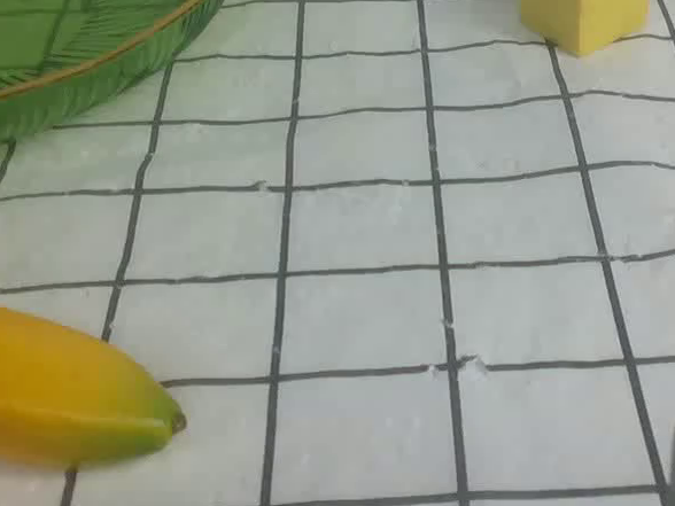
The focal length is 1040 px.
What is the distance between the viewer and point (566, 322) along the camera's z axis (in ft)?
0.95

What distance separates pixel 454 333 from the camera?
29.1 cm

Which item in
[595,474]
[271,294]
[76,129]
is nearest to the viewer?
[595,474]

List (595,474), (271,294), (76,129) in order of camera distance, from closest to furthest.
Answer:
(595,474), (271,294), (76,129)

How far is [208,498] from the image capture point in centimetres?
26.2

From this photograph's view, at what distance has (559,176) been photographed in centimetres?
33.4

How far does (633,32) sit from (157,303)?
0.20 metres

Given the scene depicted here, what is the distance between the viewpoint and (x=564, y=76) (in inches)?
14.69

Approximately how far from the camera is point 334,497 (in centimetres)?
25.7

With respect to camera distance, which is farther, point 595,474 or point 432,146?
point 432,146

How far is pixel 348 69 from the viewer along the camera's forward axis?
1.281 feet

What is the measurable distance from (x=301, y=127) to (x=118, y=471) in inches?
5.73

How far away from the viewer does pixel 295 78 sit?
1.280 ft

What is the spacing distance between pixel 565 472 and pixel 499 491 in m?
0.02

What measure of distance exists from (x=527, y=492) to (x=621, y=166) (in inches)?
5.03

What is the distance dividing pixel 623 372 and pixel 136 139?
19.1 cm

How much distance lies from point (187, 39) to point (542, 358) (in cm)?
19.8

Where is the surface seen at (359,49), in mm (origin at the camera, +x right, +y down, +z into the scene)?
(9, -78, 400)

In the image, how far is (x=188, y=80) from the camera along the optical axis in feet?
1.30

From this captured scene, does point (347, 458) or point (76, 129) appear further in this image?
point (76, 129)

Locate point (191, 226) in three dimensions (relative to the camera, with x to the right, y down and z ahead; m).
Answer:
(-0.046, -0.008, 0.336)

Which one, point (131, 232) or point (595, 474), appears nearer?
point (595, 474)

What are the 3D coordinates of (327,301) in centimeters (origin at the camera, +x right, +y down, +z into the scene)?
(-0.3, 1.4, 30.6)
